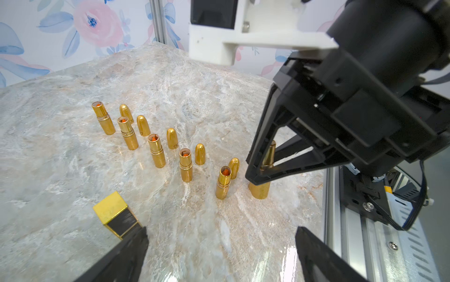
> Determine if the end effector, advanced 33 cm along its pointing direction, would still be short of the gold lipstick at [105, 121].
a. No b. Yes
a
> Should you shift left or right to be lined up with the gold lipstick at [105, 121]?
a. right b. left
b
